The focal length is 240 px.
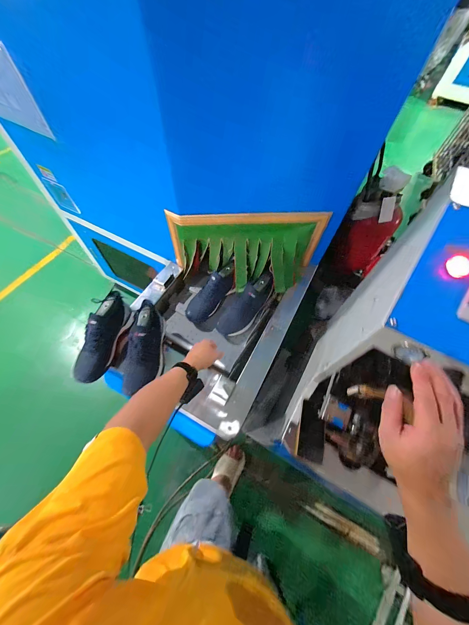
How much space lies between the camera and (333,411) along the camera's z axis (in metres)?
0.598

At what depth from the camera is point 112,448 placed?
0.334 m

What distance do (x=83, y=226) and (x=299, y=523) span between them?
6.761 feet

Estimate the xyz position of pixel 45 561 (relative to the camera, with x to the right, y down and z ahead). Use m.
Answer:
(-0.149, 0.196, 0.186)

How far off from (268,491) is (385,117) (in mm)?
1746

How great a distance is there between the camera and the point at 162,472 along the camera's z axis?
1.319m

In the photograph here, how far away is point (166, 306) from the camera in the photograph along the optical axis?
3.465 ft

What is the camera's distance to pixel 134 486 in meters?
0.318

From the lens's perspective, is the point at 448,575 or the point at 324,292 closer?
the point at 448,575

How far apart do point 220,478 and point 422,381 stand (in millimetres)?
1272

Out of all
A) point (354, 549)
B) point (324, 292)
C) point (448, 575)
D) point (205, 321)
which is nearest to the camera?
point (448, 575)

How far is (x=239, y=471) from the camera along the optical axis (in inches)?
50.74

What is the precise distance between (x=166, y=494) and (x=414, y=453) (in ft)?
4.617

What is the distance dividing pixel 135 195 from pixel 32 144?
515mm

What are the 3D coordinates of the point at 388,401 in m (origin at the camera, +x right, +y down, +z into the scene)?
(0.218, 0.127, 0.336)

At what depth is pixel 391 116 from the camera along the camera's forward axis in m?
0.659

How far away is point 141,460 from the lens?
1.147ft

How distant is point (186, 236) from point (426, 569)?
3.205 feet

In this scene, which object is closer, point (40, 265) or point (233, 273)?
point (233, 273)

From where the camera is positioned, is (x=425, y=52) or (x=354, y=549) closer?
(x=425, y=52)

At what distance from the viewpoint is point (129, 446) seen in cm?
34.8

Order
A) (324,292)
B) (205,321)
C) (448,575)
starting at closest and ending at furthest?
(448,575), (205,321), (324,292)

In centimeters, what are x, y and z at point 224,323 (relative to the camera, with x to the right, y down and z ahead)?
(-3.9, 4.7, 97.0)
